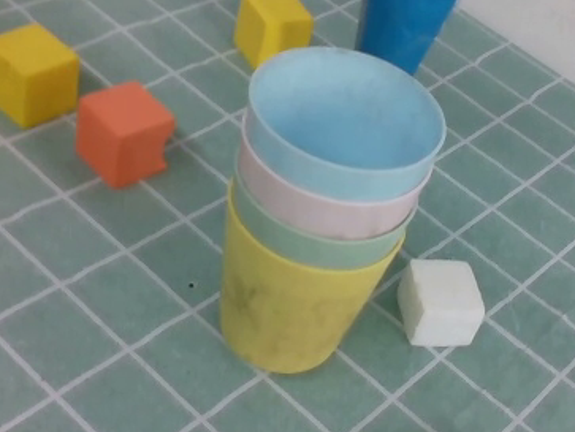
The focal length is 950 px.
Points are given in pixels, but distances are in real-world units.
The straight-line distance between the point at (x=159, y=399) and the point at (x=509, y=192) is 28.1 centimetres.
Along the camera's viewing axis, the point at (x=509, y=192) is 61.5 centimetres out.
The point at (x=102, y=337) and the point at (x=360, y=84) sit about 18.3 centimetres from each other.
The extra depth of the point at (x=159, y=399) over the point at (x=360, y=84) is 6.2 centimetres.
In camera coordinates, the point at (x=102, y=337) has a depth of 46.7 centimetres.
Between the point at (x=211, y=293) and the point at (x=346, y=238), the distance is 13.8 centimetres.
